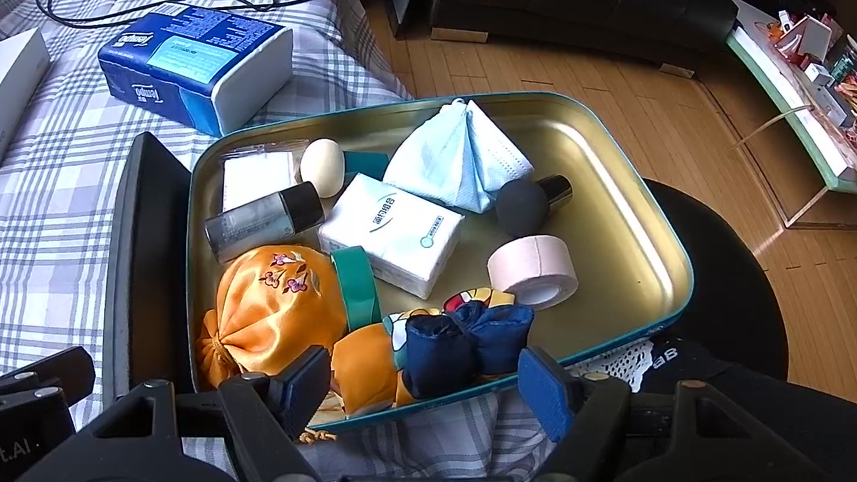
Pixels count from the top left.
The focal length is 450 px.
> For the tape roll located at (x=533, y=269), is its width over 88mm?
Nope.
> How far is it from the tape roll located at (x=533, y=269) over to the small bottle located at (x=292, y=210)? (Unit: millimetres)
About 135mm.
